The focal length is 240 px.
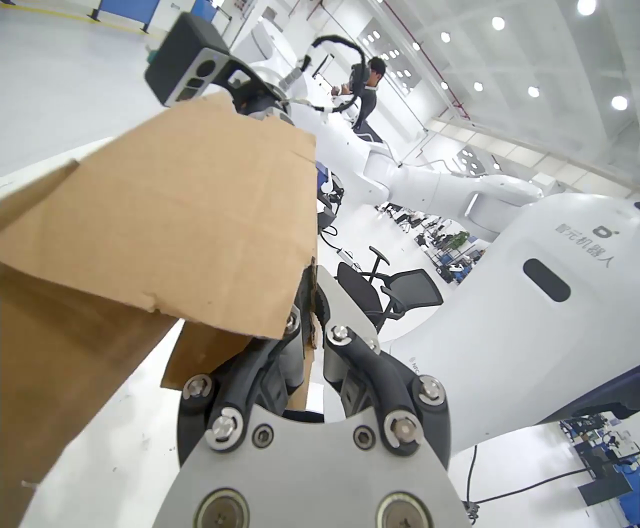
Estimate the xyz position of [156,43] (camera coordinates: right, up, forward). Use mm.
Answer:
(-2492, 3654, 3521)

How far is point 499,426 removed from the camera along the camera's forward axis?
12.73 inches

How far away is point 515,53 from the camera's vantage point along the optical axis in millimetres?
3705

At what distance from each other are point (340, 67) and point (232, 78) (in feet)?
21.347

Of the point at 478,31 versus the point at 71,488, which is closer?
the point at 71,488

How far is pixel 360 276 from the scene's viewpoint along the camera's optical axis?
190.9cm

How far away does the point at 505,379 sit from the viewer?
0.301 m

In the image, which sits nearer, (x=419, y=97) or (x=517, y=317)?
(x=517, y=317)

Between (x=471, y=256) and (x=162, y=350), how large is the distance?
6.677 m

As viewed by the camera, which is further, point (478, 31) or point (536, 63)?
point (478, 31)

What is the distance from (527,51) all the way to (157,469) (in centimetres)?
628.6

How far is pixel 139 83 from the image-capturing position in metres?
2.403

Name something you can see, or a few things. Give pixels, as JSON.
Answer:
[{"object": "carton", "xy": [165, 209]}]

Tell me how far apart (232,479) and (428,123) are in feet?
27.404

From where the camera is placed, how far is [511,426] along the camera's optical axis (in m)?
0.319

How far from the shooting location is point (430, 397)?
2.68 inches

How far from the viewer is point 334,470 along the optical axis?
52mm

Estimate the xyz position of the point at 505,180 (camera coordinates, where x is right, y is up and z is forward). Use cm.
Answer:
(37.2, 17.2, 43.9)
